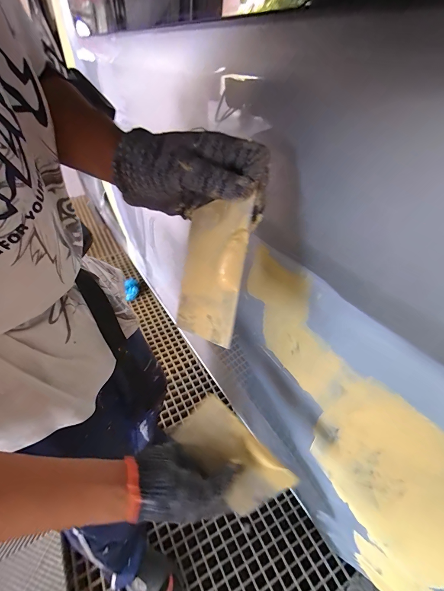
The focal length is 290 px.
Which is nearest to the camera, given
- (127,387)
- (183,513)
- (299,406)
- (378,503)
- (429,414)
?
(429,414)

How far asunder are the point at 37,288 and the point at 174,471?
25.5 cm

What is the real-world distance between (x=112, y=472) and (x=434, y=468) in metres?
0.318

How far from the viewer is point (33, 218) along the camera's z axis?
27.4 cm

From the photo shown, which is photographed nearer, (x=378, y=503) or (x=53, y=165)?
(x=53, y=165)

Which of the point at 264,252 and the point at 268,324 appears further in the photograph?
the point at 268,324

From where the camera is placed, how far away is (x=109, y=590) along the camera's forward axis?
0.846 m

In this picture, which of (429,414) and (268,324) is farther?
(268,324)

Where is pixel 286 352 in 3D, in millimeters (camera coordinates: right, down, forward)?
(92, 81, 408)

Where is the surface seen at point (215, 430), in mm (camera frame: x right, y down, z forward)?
(-9, 175, 370)

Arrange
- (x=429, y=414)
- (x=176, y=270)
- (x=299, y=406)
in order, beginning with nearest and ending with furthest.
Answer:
(x=429, y=414) < (x=299, y=406) < (x=176, y=270)

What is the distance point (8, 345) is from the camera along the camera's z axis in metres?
0.343

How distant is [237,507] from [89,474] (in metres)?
0.169

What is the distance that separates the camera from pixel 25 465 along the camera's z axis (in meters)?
0.297

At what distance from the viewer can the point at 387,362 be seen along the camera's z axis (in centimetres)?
26.8

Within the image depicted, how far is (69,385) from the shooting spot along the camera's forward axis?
0.395 m

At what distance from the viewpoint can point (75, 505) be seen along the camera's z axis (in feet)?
0.931

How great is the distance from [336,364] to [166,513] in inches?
9.41

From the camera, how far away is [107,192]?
47.26 inches

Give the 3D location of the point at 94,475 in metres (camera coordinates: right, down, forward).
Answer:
(-0.136, 0.191, 0.302)

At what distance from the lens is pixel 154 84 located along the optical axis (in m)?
0.552

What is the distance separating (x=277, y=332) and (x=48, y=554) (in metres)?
1.085

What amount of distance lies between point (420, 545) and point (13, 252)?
1.744ft
